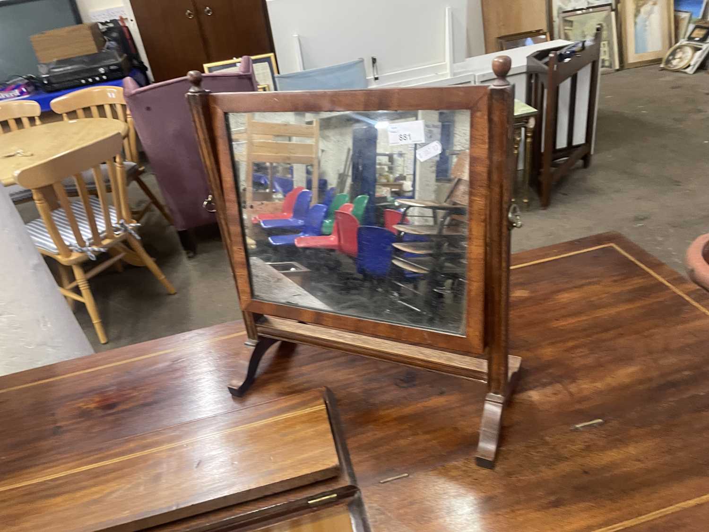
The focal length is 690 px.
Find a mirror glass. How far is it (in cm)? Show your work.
Position in the image: (357, 212)
Edges: (233, 152), (465, 263)
Span in the image = sqrt((465 - 233)^2 + (263 - 152)^2) = 257 px
Physical span ≈ 41.6 cm
Depth = focal length * physical span / span in the image = 690 * 41.6 / 257 = 111.7 cm
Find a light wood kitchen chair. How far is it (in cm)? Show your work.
Position in the image: (85, 217)
Edges: (71, 152), (106, 340)
Span in the image = sqrt((106 - 71)^2 + (340 - 152)^2) = 191 px
Physical span ≈ 65.7 cm
Depth = focal length * physical span / span in the image = 690 * 65.7 / 191 = 237.3 cm
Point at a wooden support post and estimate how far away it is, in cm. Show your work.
Position in the image: (498, 259)
Edges: (490, 466), (504, 55)
Span in the image = sqrt((504 - 490)^2 + (466 - 55)^2) = 411 px
Physical span ≈ 62.2 cm
Depth = focal length * physical span / span in the image = 690 * 62.2 / 411 = 104.4 cm
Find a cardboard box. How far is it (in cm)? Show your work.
Position in the image: (67, 42)
Edges: (32, 47), (103, 36)
Span in the image = sqrt((103 - 32)^2 + (47 - 36)^2) = 72 px
Physical span ≈ 40.4 cm
Depth = focal length * physical span / span in the image = 690 * 40.4 / 72 = 387.2 cm
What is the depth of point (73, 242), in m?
2.351
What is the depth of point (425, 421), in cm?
116.1
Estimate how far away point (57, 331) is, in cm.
161.6
